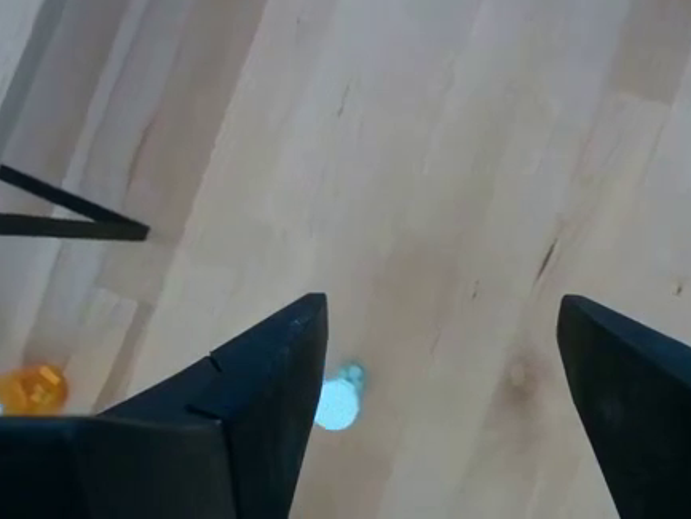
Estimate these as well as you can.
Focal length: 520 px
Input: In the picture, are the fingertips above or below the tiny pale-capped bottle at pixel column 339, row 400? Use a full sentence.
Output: The fingertips appear above the tiny pale-capped bottle at pixel column 339, row 400 in the picture.
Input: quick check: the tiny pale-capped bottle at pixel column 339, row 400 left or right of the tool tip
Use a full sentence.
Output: To bring the tool in line with the tiny pale-capped bottle at pixel column 339, row 400, nudge it left.
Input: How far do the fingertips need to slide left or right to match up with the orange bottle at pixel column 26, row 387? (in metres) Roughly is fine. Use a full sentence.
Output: The lateral move that lines the hand up with the orange bottle at pixel column 26, row 387 is 0.25 metres left.
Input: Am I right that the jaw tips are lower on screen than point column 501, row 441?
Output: No.
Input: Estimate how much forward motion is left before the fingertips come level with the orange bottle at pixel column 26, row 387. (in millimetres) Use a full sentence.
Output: Looking down the gripper's axis, the fingertips are behind the orange bottle at pixel column 26, row 387 by 183 millimetres.
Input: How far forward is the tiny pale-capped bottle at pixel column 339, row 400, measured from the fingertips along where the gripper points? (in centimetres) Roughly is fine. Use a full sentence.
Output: Looking down the gripper's axis, the fingertips are behind the tiny pale-capped bottle at pixel column 339, row 400 by 14 centimetres.
